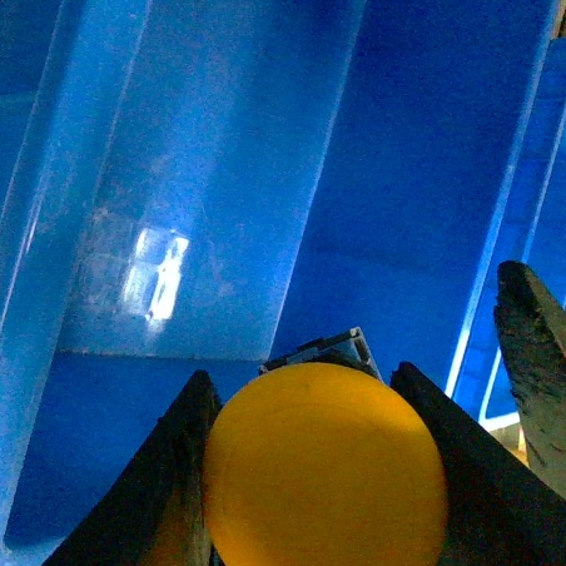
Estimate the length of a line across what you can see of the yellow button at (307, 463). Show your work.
Physical span ≈ 3.5 cm
Opposite edges: (204, 463), (441, 463)
Span in the image = 441 − 204 = 237 px
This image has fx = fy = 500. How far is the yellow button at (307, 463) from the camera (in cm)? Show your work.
Distance = focal length × physical span / span in the image = 500 × 3.5 / 237 = 7.4 cm
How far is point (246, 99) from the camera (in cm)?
39.2
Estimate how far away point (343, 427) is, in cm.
7.4
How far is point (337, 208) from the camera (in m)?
0.46
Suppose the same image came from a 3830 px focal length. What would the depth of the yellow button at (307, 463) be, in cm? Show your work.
Distance = focal length × physical span / span in the image = 3830 × 3.5 / 237 = 56.6 cm
